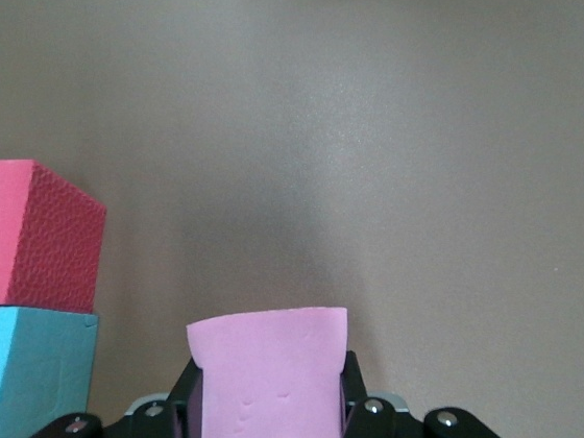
- Tell me the distance from the viewpoint to the spot at (136, 144).
A) 417 mm
B) 239 mm
C) 136 mm
- B
- Tell me the distance from the viewpoint to the spot at (196, 193).
A) 226 mm
B) 161 mm
C) 115 mm
D) 317 mm
- A
- Tell me the distance from the viewpoint to the spot at (202, 378).
A) 205 mm
B) 140 mm
- B
